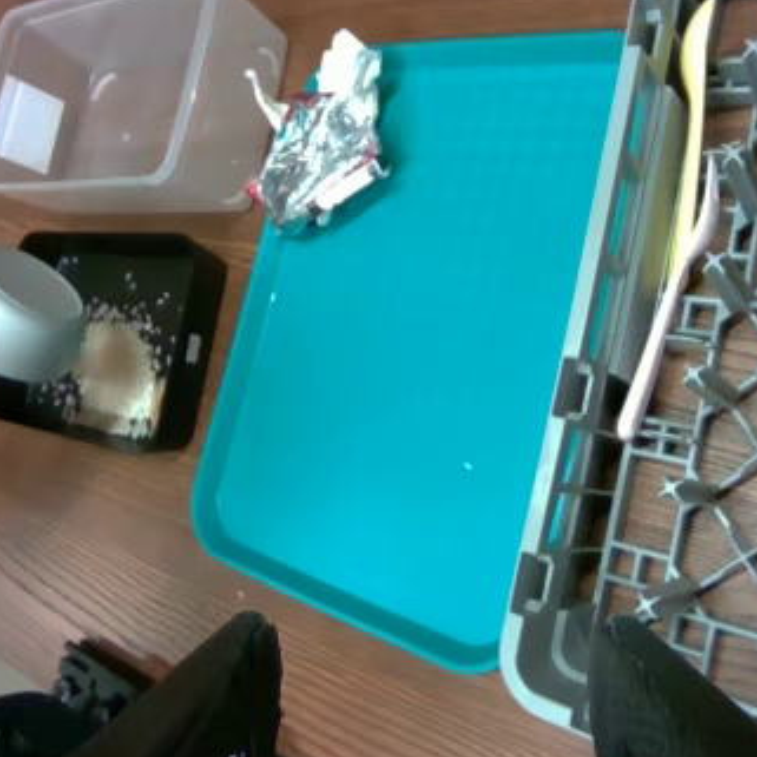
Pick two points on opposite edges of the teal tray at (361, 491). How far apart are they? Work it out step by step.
Actual span ≈ 41.5 cm
Edges: (337, 616), (458, 41)
Span in pixels = √((458 - 337)² + (616 - 41)²) = 588 px
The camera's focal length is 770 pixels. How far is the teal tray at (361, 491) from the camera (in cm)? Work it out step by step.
Depth = focal length · actual span / span in pixels = 770 · 41.5 / 588 = 54.3 cm
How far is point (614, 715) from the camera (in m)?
0.084
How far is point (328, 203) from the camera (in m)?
0.563
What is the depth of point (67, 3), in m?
0.699
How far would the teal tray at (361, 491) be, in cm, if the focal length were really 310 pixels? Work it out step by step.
Depth = focal length · actual span / span in pixels = 310 · 41.5 / 588 = 21.9 cm
